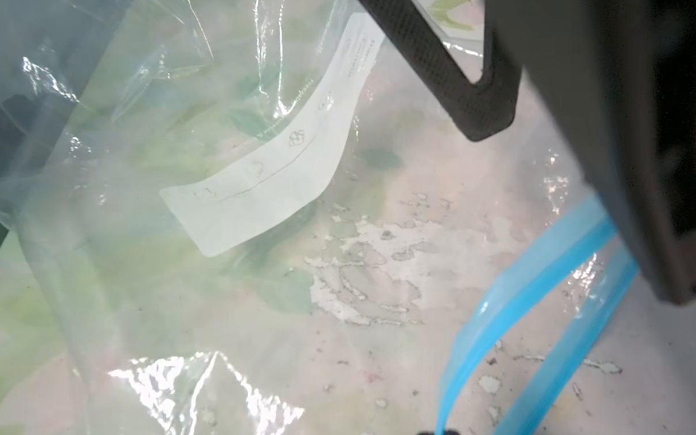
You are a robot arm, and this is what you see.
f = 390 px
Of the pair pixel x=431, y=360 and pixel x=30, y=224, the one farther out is pixel x=30, y=224.
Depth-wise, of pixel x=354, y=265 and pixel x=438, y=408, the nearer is pixel x=438, y=408.
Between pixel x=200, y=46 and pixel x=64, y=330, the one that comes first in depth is pixel x=64, y=330.
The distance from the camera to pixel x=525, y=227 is 18.2 cm.
